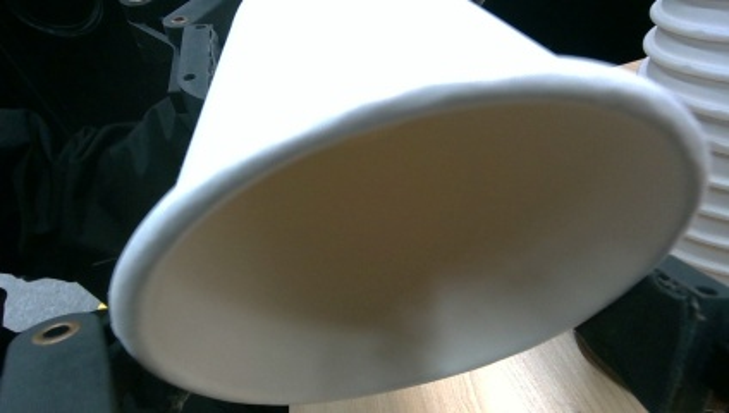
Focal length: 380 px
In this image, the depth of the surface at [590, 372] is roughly 22.2 cm.
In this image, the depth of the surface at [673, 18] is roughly 12.7 cm.
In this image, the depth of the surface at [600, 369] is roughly 22.2 cm.
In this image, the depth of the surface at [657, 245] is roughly 6.1 cm.
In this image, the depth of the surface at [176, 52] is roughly 11.1 cm.
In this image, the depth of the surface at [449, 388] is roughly 23.5 cm.
